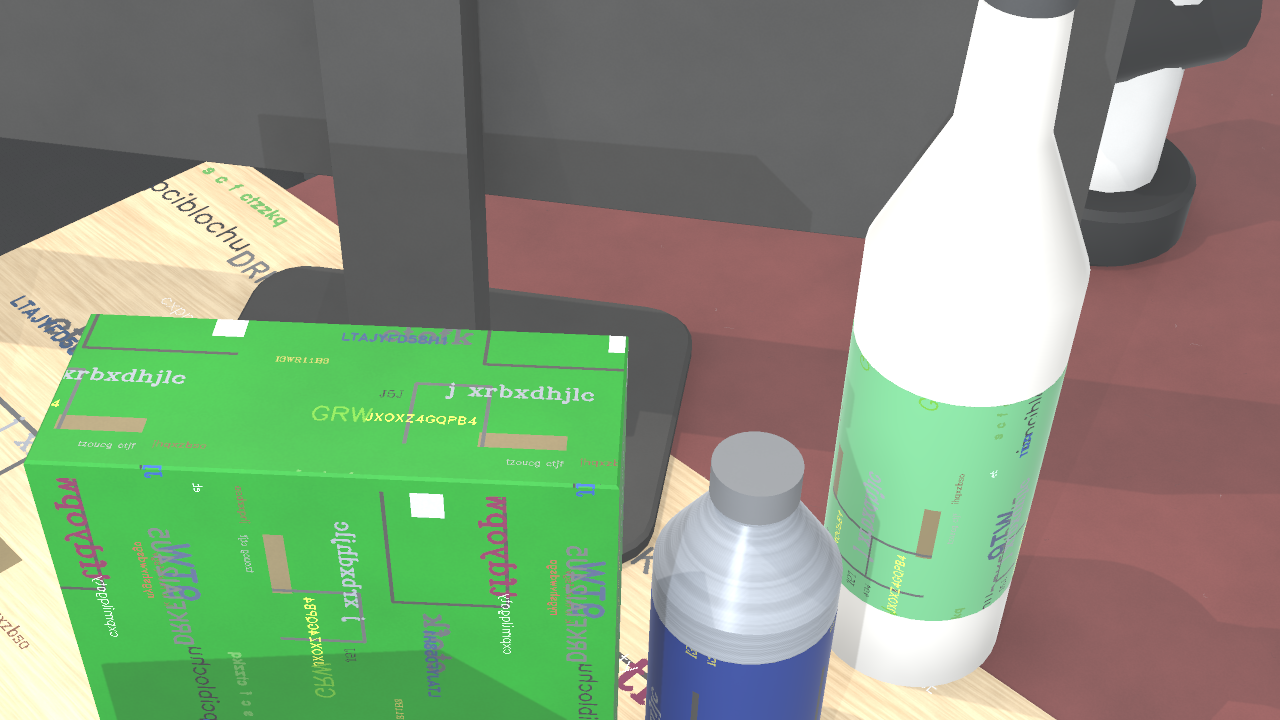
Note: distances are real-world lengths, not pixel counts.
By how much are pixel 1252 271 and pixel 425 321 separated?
1.475ft

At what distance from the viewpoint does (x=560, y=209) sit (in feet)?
2.944

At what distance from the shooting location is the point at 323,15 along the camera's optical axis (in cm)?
60.7

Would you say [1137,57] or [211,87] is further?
[1137,57]

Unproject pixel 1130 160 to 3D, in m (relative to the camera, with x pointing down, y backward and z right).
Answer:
(-0.102, -0.851, 0.252)

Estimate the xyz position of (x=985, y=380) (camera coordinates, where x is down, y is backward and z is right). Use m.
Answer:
(0.007, -0.551, 0.115)

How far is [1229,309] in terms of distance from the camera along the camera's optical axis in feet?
2.778

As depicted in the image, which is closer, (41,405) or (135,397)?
(135,397)

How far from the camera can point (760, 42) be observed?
2.018 ft

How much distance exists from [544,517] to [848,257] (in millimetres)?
450

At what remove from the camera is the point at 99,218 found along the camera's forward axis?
0.878m

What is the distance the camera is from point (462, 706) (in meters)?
0.509

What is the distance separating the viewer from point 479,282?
0.690m

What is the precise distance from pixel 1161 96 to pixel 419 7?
41.1cm

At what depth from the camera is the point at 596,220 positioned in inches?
35.06

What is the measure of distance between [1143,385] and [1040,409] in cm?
25.1

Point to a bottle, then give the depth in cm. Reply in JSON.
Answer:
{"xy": [743, 594], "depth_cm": 53.6}

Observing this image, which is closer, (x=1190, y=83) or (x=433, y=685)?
(x=433, y=685)
